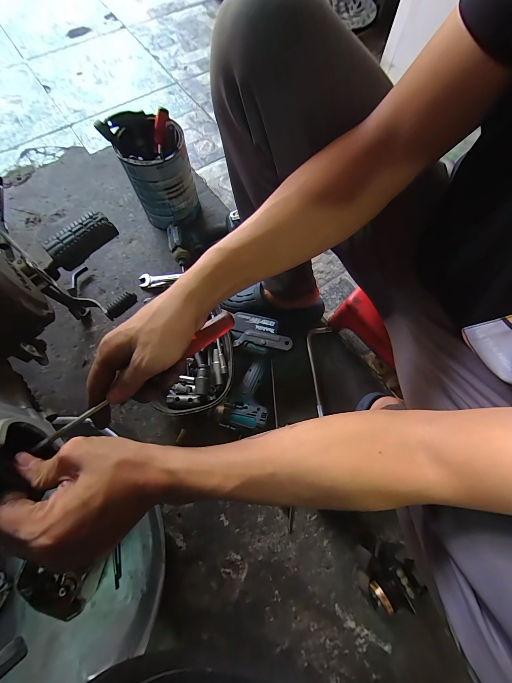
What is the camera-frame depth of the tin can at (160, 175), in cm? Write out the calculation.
Edges: (173, 121), (161, 230)
Real span parallel to the image plane ≈ 27.3 cm
Span in pixels = sqrt((173 - 161)^2 + (230 - 121)^2) = 110 px
Focal length ≈ 270 px
Depth = focal length * real span / span in pixels = 270 * 27.3 / 110 = 67.0 cm
